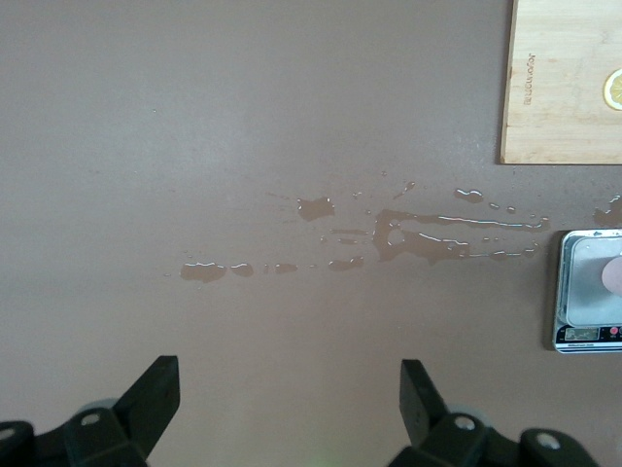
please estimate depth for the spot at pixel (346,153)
Maybe 574 mm.

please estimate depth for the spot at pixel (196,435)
Maybe 663 mm.

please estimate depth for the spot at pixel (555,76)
Maybe 542 mm.

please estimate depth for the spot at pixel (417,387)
Maybe 126 mm.

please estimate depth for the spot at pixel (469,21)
Maybe 538 mm.

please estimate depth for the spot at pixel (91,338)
Maybe 630 mm.

